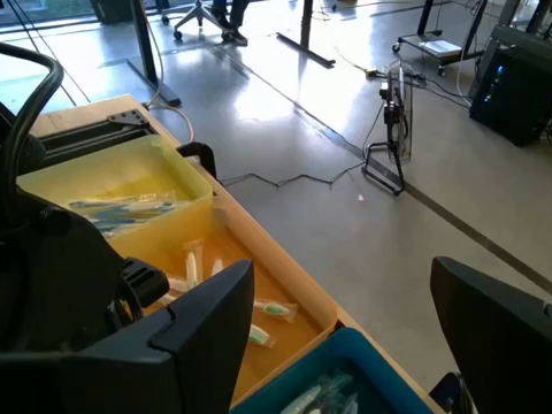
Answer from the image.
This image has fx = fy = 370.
fingertips—the small blue bin seen at (x=346, y=354) distance, in inches? Answer in a sentence.
The gap from the gripper tips to the small blue bin seen at (x=346, y=354) is around 13.1 in.
